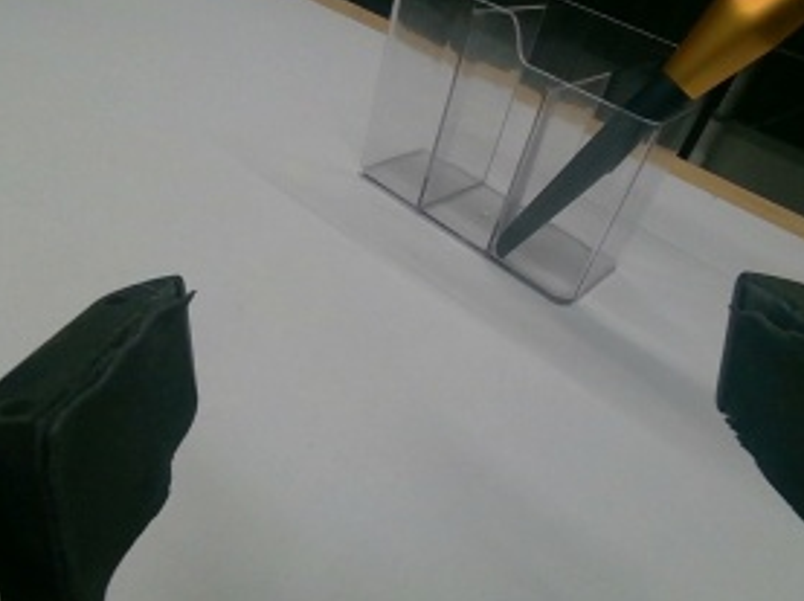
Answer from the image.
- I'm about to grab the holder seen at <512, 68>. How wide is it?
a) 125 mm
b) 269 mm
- a
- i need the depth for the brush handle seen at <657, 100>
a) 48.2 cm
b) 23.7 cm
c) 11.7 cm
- b
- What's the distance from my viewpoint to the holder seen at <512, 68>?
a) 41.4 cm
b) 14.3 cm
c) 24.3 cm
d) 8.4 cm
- c
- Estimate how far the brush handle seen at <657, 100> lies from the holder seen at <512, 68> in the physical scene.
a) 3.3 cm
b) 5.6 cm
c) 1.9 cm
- b
